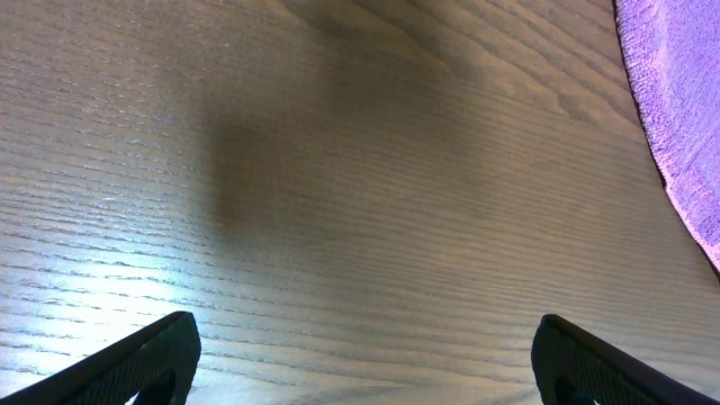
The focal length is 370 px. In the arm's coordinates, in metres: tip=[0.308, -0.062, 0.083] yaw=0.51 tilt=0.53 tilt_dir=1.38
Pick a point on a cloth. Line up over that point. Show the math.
Cloth: pixel (668, 28)
Spot straight below the gripper: (293, 259)
Error right in the image ≈ 0.262 m
Error up in the image ≈ 0.149 m
Image right, in the arm's axes = (cos(yaw), sin(yaw)) = (cos(0.51), sin(0.51)) = (0.873, 0.488)
Image up, in the arm's axes = (-sin(yaw), cos(yaw)) = (-0.488, 0.873)
Move = error right × image right + error up × image up = 0.262 × (0.873, 0.488) + 0.149 × (-0.488, 0.873) = (0.156, 0.258) m
New position = tip + move = (0.308, -0.062) + (0.156, 0.258) = (0.464, 0.196) m
Length of the move = √(0.156² + 0.258²) = 0.301 m
Lined up before moving (within 0.02 m)? 0.301 ≥ 0.02, so no
